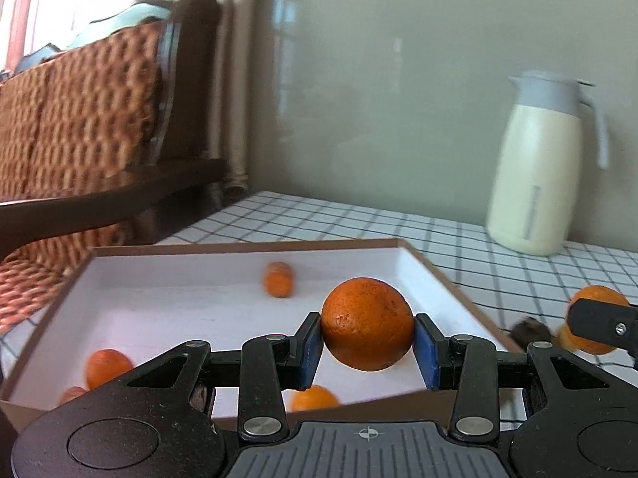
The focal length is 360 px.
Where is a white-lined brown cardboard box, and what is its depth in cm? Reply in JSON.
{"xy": [446, 282], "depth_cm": 31.2}
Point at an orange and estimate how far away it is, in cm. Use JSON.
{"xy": [366, 323], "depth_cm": 12.8}
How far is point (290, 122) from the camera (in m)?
0.676
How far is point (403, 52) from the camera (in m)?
0.586
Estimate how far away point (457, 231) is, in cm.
57.6
